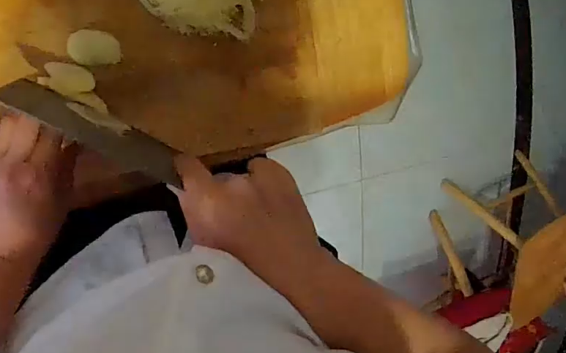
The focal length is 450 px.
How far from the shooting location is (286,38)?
442mm

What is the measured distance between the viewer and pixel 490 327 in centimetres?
127.2

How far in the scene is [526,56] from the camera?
165.5 cm

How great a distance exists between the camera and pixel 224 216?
0.277 meters

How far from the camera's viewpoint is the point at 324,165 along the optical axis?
1.461m

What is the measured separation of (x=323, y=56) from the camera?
1.547ft

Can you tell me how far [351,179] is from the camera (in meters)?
1.484

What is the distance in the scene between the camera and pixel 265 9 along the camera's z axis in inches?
16.75

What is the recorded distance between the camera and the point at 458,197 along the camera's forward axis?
1.698m
